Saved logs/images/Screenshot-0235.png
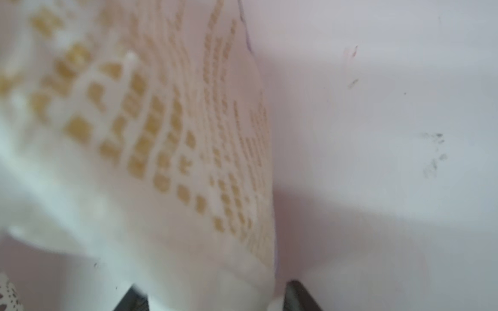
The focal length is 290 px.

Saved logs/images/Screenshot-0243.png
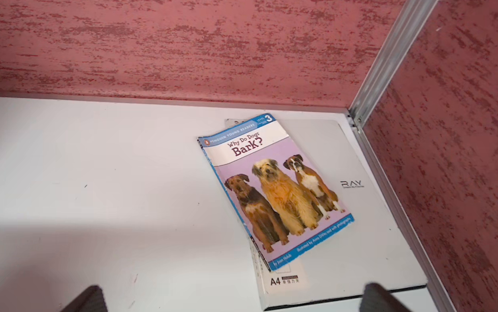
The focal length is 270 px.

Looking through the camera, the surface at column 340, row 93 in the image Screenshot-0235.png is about 0.209 metres away.
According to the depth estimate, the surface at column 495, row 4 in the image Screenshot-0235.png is 0.229 metres from the camera.
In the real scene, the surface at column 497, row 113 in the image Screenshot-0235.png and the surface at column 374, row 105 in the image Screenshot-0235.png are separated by 0.068 metres, point to point.
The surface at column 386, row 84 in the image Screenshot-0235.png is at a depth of 0.210 metres.
